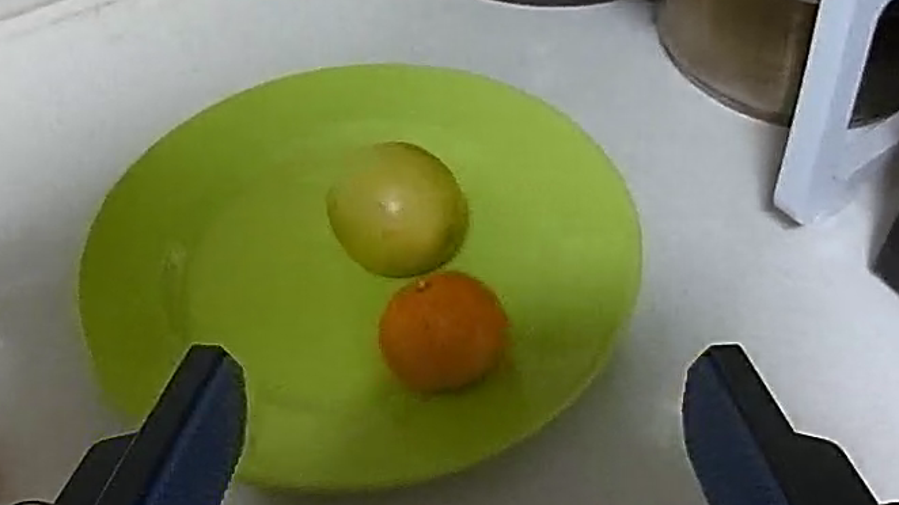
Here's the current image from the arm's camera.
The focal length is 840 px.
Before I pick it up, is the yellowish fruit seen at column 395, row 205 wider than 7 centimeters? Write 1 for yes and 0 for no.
0

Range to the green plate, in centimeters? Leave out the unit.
33.4

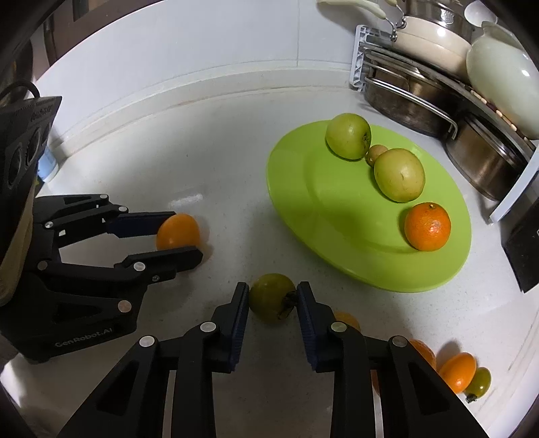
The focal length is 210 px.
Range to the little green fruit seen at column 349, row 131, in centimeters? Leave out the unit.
17.5

